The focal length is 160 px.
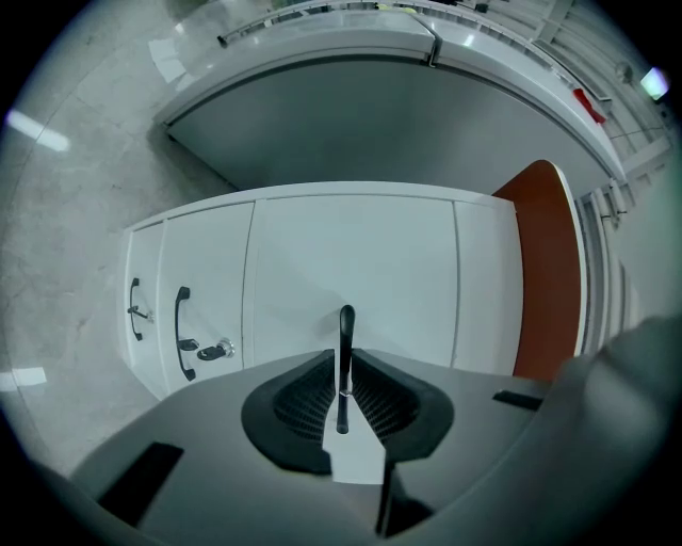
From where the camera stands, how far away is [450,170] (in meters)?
0.40

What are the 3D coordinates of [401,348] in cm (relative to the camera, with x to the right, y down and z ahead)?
(4.5, 6.1, 11.3)

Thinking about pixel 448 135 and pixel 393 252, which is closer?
pixel 393 252

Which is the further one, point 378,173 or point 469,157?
point 378,173

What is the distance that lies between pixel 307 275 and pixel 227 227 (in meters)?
0.10

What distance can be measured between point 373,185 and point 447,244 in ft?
0.26

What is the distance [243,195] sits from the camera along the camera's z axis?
13.9cm

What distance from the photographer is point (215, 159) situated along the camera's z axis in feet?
1.30

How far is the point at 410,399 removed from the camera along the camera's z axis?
53 mm

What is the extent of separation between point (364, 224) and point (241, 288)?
12.2cm

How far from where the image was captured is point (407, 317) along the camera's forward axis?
0.12 m

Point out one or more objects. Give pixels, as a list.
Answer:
- lock [215, 350]
- black drawer handle [346, 321]

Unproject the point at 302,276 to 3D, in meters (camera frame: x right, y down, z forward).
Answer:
(-0.033, 0.006, 0.127)

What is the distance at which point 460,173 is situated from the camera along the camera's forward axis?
0.40m

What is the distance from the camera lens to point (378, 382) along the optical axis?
74 millimetres

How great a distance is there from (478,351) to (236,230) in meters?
0.24

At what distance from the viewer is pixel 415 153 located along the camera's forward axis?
0.37m

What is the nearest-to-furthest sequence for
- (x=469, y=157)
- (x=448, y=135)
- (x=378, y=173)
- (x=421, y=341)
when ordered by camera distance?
1. (x=421, y=341)
2. (x=448, y=135)
3. (x=469, y=157)
4. (x=378, y=173)
